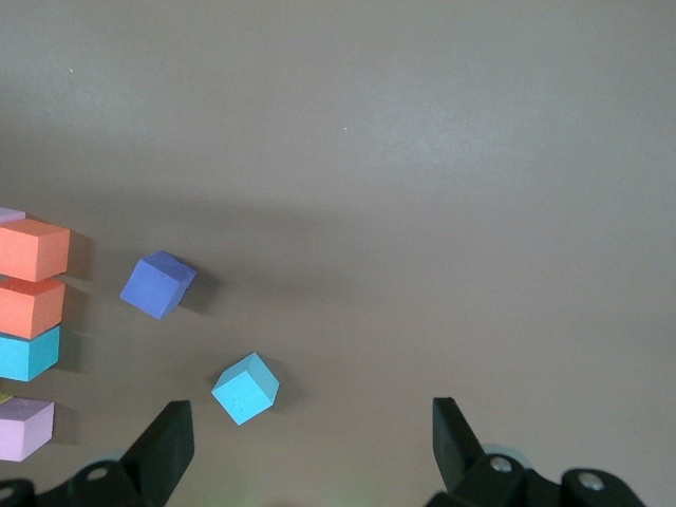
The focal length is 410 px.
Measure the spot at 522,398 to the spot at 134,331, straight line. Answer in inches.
Roughly 22.5 in in a straight line.

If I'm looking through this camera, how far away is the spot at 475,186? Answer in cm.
Approximately 52.8 cm.

